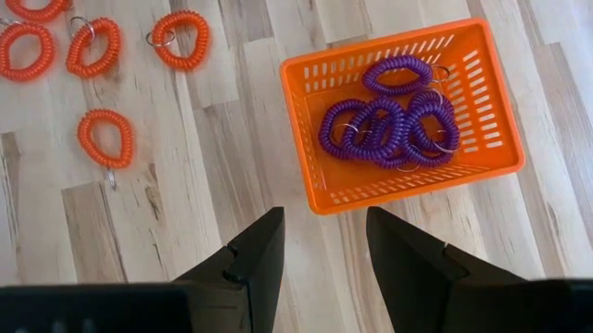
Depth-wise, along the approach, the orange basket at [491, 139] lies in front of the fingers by 125 mm.
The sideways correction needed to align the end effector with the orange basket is 134 mm right.
